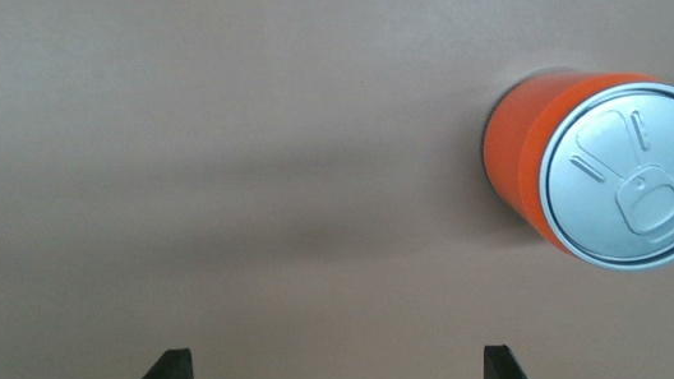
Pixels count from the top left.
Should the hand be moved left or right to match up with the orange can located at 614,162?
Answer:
right
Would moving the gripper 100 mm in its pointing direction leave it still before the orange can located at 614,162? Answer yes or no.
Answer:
yes
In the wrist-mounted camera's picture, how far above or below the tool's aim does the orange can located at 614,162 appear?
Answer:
40 mm up
